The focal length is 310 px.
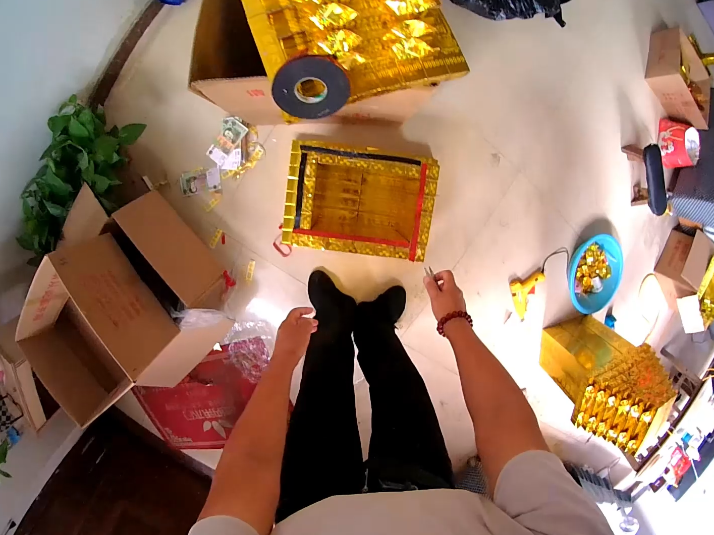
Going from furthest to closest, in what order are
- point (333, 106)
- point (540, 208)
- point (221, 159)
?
point (540, 208)
point (221, 159)
point (333, 106)

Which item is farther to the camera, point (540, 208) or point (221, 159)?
point (540, 208)

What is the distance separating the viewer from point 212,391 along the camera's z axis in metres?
1.26

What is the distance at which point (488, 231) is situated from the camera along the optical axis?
1.09 meters

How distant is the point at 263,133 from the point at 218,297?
24.08 inches

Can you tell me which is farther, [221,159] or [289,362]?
[221,159]

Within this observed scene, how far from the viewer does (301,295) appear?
43.28 inches

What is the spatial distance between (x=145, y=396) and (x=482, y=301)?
1716 millimetres

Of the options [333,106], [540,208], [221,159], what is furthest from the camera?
[540,208]

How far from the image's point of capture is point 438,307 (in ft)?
1.84

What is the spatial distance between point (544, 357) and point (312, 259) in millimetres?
1116

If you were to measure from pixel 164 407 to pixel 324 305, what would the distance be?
3.650ft

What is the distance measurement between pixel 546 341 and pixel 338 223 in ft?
3.40

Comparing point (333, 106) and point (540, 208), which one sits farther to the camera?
point (540, 208)

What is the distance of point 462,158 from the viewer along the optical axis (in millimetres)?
982

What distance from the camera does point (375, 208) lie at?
1029mm

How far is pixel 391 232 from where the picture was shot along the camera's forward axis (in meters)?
1.01

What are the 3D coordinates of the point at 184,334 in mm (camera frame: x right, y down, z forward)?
(-522, 201, 822)

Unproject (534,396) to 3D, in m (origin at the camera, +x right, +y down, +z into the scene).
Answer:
(0.987, 0.699, 1.399)

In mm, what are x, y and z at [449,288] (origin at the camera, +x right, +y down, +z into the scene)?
(178, 40, 576)

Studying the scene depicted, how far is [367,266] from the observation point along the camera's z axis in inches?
42.08

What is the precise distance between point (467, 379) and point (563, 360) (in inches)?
37.23

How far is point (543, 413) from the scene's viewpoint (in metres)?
1.43
